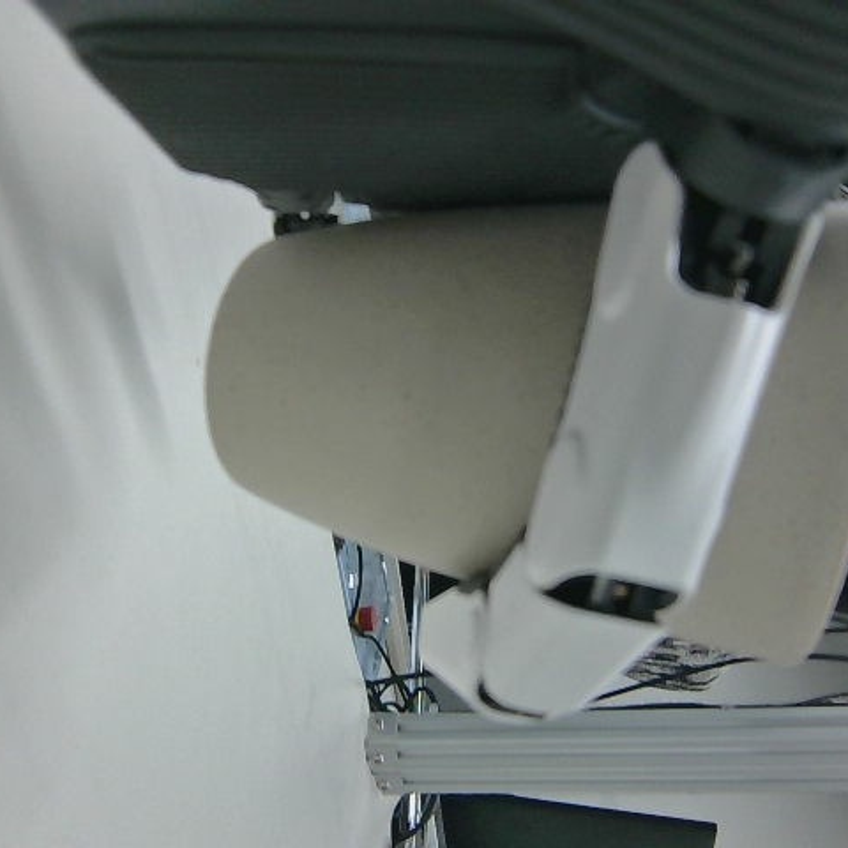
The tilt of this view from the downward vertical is 84°.
